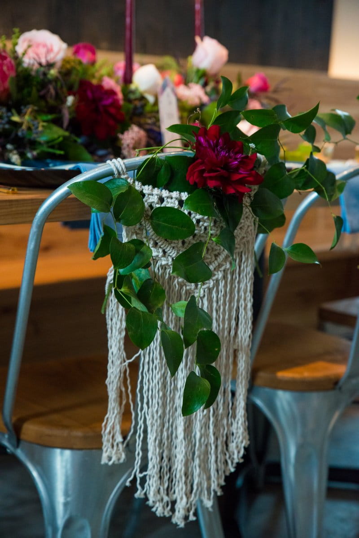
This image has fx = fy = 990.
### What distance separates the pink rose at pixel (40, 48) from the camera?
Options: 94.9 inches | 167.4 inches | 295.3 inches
94.9 inches

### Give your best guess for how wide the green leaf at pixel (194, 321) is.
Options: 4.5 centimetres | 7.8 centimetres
4.5 centimetres

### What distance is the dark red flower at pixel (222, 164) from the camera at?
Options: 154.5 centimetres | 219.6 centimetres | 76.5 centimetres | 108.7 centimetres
154.5 centimetres

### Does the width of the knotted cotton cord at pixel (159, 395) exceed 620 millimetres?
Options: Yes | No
No

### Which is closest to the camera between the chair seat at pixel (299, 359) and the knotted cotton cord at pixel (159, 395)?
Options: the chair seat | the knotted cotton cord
the knotted cotton cord

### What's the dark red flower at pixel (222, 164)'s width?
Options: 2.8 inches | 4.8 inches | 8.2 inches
4.8 inches

